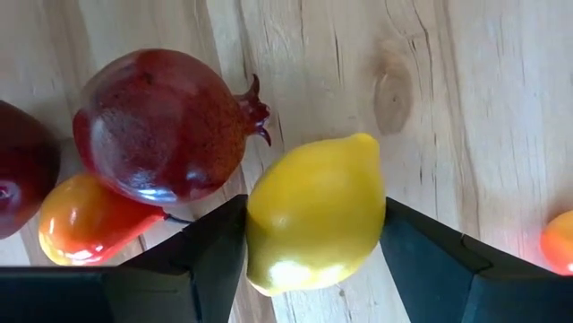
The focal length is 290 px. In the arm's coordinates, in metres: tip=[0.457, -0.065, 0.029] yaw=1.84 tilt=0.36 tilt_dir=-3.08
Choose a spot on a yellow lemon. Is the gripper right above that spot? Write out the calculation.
Yellow lemon: at (315, 213)
Spot straight below the gripper: (315, 214)
Gap right in the image ~ -0.005 m
Gap up in the image ~ 0.004 m
Image right, in the arm's axes = (cos(yaw), sin(yaw)) = (cos(1.84), sin(1.84)) = (-0.266, 0.964)
Image up, in the arm's axes = (-sin(yaw), cos(yaw)) = (-0.964, -0.266)
Move = gap right * image right + gap up * image up = -0.005 * (-0.266, 0.964) + 0.004 * (-0.964, -0.266) = (-0.003, -0.006) m
Goal = tip + move = (0.457, -0.065) + (-0.003, -0.006) = (0.454, -0.071) m
Length of the move = sqrt((-0.003)**2 + (-0.006)**2) = 0.007 m
Lined up (within 0.02 m)? 0.007 < 0.02, so yes
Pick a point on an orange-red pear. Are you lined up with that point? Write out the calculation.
Orange-red pear: at (85, 225)
Spot straight below the gripper: (315, 214)
Gap right in the image ~ -0.073 m
Gap up in the image ~ 0.000 m
Image right, in the arm's axes = (cos(yaw), sin(yaw)) = (cos(1.84), sin(1.84)) = (-0.266, 0.964)
Image up, in the arm's axes = (-sin(yaw), cos(yaw)) = (-0.964, -0.266)
Move = gap right * image right + gap up * image up = -0.073 * (-0.266, 0.964) + 0.000 * (-0.964, -0.266) = (0.019, -0.070) m
Goal = tip + move = (0.457, -0.065) + (0.019, -0.070) = (0.476, -0.135) m
Length of the move = sqrt(0.019**2 + (-0.070)**2) = 0.073 m
Lined up (within 0.02 m)? 0.073 >= 0.02, so no
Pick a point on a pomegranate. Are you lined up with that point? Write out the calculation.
Pomegranate: at (162, 126)
Spot straight below the gripper: (315, 214)
Gap right in the image ~ -0.044 m
Gap up in the image ~ 0.028 m
Image right, in the arm's axes = (cos(yaw), sin(yaw)) = (cos(1.84), sin(1.84)) = (-0.266, 0.964)
Image up, in the arm's axes = (-sin(yaw), cos(yaw)) = (-0.964, -0.266)
Move = gap right * image right + gap up * image up = -0.044 * (-0.266, 0.964) + 0.028 * (-0.964, -0.266) = (-0.015, -0.050) m
Goal = tip + move = (0.457, -0.065) + (-0.015, -0.050) = (0.442, -0.115) m
Length of the move = sqrt((-0.015)**2 + (-0.050)**2) = 0.052 m
Lined up (within 0.02 m)? 0.052 >= 0.02, so no
